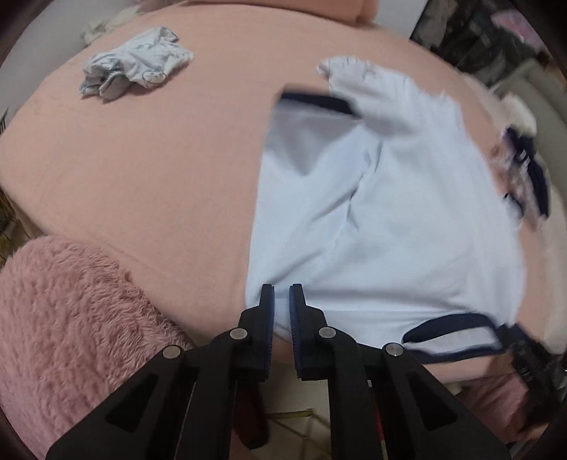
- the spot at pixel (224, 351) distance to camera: 2.6 inches
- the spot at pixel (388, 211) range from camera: 6.0 inches
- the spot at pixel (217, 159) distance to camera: 6.4 inches
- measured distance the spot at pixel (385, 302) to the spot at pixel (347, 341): 2.9 inches
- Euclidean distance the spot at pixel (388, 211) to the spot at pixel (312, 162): 2.7 inches
